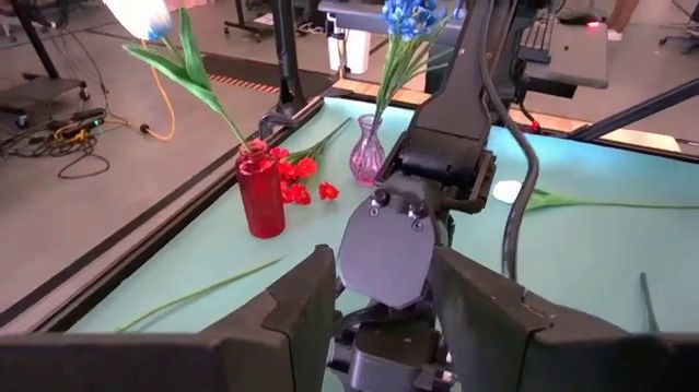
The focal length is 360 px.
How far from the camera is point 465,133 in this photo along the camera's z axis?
273 millimetres

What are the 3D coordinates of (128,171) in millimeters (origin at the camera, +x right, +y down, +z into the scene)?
(-1302, -142, 2089)

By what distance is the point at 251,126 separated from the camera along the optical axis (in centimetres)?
250.4

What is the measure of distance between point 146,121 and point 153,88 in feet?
1.911

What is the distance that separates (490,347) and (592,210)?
58.2 centimetres

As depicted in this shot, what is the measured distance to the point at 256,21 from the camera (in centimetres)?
409.3

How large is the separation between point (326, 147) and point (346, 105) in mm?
156

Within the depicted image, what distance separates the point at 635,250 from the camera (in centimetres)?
47.2

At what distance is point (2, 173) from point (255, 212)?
2.481m

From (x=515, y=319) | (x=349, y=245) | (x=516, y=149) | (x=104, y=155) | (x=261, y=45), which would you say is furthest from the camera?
(x=261, y=45)

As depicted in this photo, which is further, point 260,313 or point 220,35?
point 220,35

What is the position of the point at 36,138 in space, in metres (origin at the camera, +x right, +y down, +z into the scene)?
(-2.078, -0.385, 2.356)

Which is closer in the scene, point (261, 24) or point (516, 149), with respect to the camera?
point (516, 149)

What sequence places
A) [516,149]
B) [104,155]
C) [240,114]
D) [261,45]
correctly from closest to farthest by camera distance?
[516,149], [104,155], [240,114], [261,45]

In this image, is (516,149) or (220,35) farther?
(220,35)

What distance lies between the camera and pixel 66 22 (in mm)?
2524

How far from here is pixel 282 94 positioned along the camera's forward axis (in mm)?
2662

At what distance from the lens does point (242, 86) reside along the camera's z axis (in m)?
2.994

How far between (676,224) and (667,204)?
1.81 inches

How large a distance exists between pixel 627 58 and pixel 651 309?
418.7 centimetres

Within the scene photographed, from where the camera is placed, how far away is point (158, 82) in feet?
9.913

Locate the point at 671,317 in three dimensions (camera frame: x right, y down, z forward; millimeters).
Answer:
(367, 138, 395)

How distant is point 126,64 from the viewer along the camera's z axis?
3355mm
